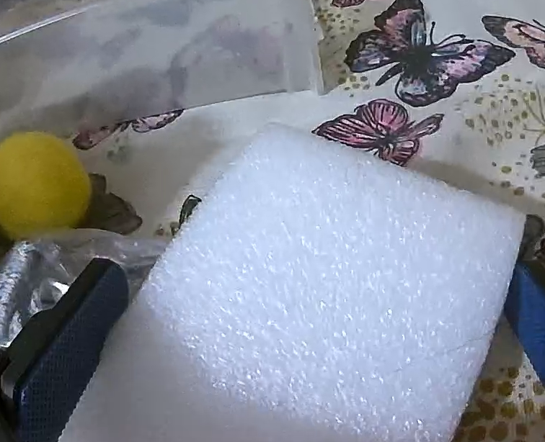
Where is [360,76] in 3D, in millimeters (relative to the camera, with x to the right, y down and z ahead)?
(43, -71, 209)

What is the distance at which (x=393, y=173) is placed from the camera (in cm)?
11.5

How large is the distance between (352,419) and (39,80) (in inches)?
8.23

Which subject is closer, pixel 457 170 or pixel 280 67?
pixel 457 170

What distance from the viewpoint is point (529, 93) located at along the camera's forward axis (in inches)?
6.76

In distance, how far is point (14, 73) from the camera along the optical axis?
19.3 cm

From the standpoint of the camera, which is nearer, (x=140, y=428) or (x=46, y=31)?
(x=140, y=428)

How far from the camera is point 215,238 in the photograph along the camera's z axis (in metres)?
0.112

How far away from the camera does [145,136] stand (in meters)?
0.218

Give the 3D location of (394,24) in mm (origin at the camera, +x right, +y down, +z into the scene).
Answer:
(66, -107, 219)

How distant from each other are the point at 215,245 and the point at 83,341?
0.041 m

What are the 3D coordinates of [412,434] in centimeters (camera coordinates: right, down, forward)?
(2.9, 4.8, 8.7)

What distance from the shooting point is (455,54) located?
0.196 metres

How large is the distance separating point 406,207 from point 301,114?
10.5 cm

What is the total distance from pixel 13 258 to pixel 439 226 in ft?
0.455

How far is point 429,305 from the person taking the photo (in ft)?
0.326

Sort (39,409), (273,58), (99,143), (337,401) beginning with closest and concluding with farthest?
(39,409)
(337,401)
(273,58)
(99,143)

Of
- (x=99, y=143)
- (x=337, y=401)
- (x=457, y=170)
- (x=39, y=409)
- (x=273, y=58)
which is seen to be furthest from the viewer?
(x=99, y=143)

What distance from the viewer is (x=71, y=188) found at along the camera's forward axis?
169 mm

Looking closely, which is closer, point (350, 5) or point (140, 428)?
point (140, 428)

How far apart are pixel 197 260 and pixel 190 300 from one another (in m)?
0.011

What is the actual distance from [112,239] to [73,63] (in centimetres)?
10.3

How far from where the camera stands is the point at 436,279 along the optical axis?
10.2 cm
